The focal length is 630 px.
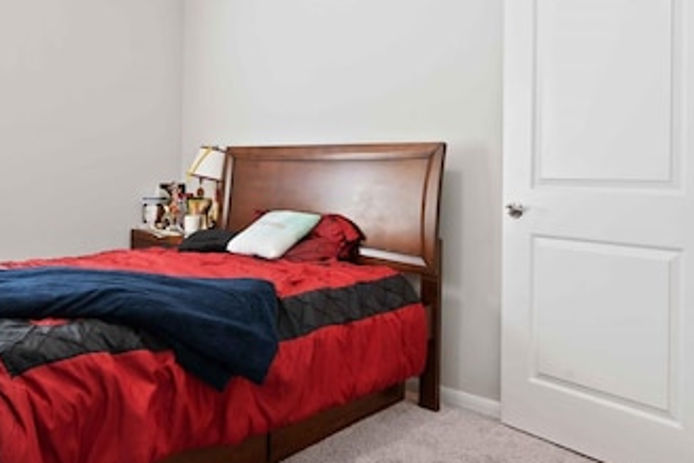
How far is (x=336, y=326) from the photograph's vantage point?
2442 mm

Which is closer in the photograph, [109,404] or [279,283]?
[109,404]

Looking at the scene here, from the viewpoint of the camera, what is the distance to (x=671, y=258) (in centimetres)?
236

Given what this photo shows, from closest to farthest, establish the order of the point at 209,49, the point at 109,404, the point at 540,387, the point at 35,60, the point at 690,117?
1. the point at 109,404
2. the point at 690,117
3. the point at 540,387
4. the point at 35,60
5. the point at 209,49

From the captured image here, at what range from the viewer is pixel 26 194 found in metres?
3.51

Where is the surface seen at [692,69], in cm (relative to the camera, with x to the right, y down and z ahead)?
(113, -55, 225)

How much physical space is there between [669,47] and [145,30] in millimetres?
3130

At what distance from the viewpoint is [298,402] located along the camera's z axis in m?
2.23

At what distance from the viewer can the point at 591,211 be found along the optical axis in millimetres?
2540

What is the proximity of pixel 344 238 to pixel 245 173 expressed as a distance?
0.94 m

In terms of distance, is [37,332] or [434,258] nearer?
[37,332]

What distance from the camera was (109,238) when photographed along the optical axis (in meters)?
4.00

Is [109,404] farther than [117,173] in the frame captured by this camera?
No

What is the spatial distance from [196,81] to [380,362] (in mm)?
2546

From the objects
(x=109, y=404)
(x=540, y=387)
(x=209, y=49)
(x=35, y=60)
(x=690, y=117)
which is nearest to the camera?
(x=109, y=404)

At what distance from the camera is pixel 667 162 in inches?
92.4

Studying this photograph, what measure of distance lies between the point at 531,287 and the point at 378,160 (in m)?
0.93

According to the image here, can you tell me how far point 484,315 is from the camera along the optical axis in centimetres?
303

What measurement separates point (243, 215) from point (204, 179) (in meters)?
0.53

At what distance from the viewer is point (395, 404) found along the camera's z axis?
3.04 metres

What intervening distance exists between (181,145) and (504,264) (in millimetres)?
2535

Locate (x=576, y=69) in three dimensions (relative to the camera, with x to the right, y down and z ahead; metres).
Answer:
(0.87, -0.64, 2.54)

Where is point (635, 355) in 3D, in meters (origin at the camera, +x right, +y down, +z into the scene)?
(1.00, 0.42, 2.47)
